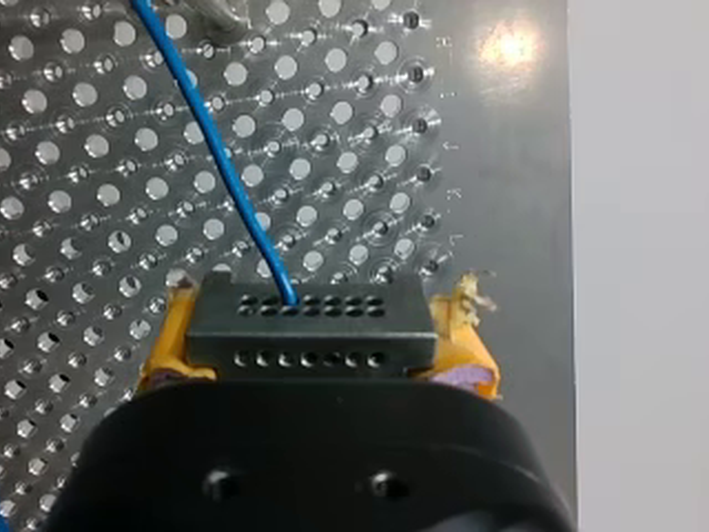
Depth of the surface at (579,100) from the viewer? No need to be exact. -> approximately 283 mm
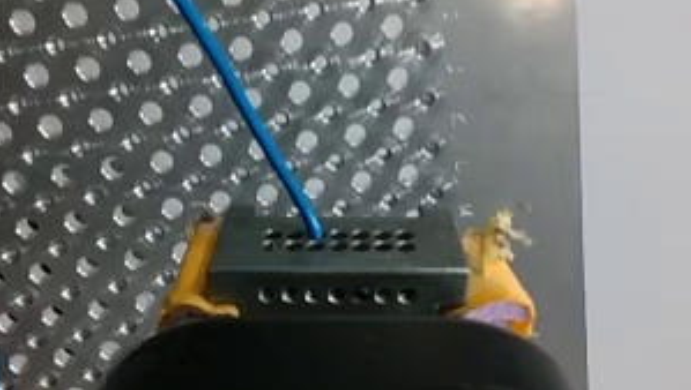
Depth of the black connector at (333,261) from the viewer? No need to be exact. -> approximately 114 mm
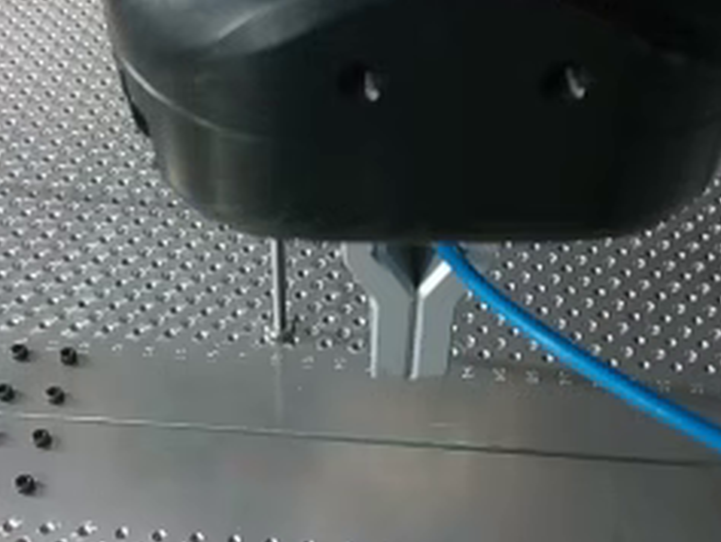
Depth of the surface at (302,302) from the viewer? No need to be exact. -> approximately 609 mm
